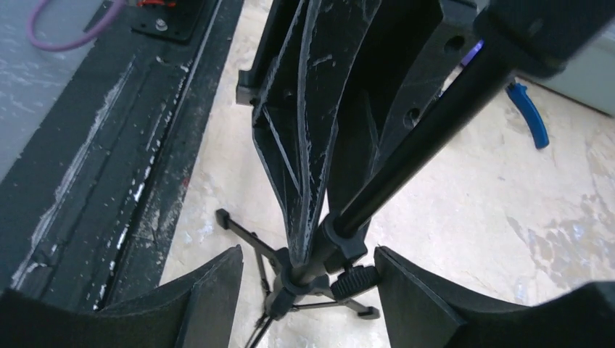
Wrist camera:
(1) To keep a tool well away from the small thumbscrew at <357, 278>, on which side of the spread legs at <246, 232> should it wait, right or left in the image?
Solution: left
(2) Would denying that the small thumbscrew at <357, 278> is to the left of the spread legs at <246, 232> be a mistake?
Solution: no
